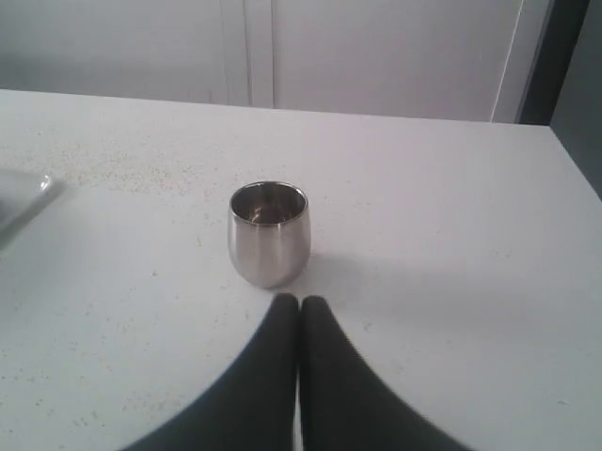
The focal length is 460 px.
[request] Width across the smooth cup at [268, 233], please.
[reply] ~7.4 cm
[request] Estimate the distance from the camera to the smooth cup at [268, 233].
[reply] ~38.6 cm
